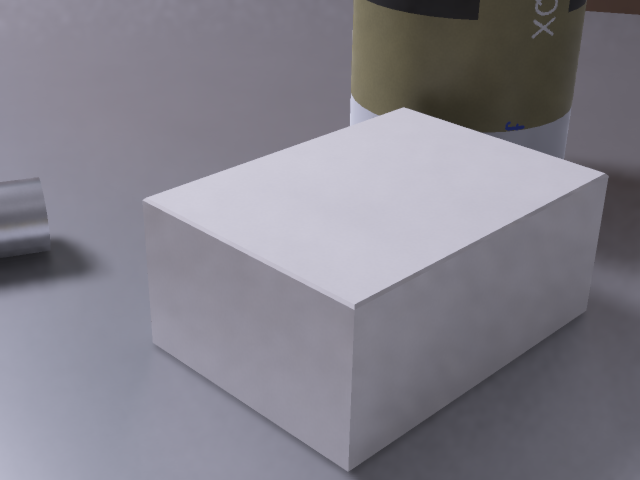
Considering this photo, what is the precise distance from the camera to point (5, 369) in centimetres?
28.8

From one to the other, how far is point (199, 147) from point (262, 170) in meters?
0.154

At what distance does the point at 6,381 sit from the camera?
283mm

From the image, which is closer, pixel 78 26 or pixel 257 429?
pixel 257 429

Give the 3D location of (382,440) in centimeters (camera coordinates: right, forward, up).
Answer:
(1.6, 25.6, -5.2)

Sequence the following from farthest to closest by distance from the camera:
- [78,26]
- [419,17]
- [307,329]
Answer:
[78,26]
[419,17]
[307,329]

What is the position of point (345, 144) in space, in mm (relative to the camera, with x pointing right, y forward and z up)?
(8, 317, 31)

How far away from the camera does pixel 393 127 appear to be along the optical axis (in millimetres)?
331

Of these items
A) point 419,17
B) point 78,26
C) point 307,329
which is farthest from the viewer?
point 78,26

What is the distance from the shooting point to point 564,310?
31.0 cm

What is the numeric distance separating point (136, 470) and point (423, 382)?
0.078m

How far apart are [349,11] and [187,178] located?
295mm

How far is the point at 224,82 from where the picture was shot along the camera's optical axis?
1.731 ft

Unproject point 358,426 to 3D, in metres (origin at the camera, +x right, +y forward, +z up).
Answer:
(0.010, 0.245, -0.047)

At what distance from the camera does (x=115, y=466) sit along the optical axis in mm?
251

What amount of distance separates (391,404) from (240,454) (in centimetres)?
4.2

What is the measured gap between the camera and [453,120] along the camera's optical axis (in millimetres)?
354

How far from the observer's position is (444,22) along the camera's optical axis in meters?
0.339

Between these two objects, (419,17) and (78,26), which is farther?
(78,26)

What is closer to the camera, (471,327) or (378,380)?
(378,380)

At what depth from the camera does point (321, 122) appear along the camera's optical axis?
1.561ft

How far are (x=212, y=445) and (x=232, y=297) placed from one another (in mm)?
39

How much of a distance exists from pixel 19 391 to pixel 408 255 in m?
0.118
